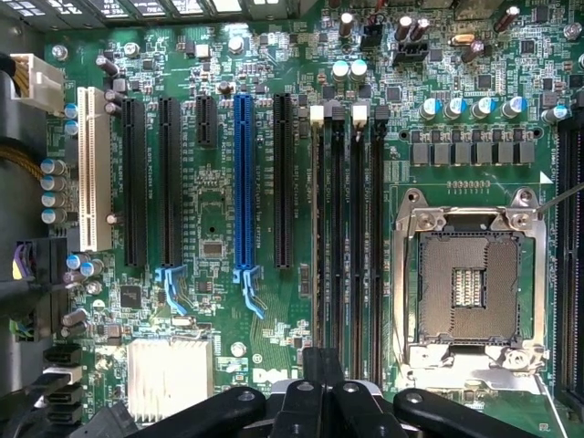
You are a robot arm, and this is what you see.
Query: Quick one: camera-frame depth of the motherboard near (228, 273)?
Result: 197 millimetres
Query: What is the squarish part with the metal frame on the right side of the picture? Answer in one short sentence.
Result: It is an empty CPU socket.
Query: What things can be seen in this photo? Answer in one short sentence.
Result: A green motherboard with expansion slots, memory slots, a CPU socket, capacitors and a heatsink, plus a black gripper at the bottom.
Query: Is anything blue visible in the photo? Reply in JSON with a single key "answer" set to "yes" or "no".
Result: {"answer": "yes"}
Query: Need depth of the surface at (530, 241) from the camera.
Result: 183 millimetres
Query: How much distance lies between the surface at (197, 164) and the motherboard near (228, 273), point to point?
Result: 62 millimetres
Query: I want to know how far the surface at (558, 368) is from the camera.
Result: 182 millimetres
